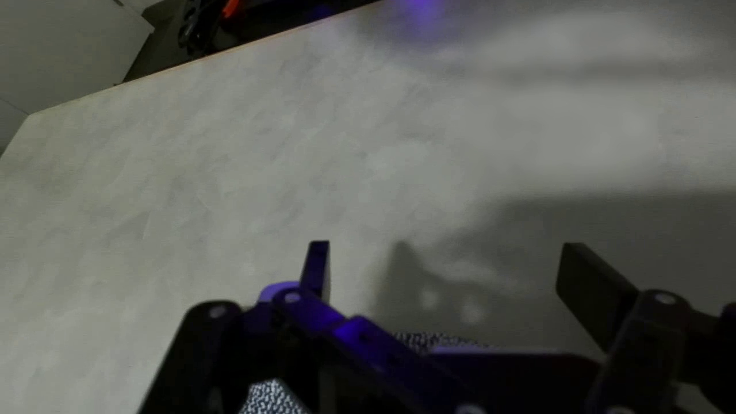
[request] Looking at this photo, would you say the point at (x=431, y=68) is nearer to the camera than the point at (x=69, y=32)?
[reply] Yes
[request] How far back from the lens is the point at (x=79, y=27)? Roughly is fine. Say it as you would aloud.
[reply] Two hundred fifty centimetres
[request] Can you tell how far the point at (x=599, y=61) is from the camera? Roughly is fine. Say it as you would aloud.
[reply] Twenty-four centimetres
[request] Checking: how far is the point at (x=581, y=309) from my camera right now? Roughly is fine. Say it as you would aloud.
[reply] Fourteen centimetres
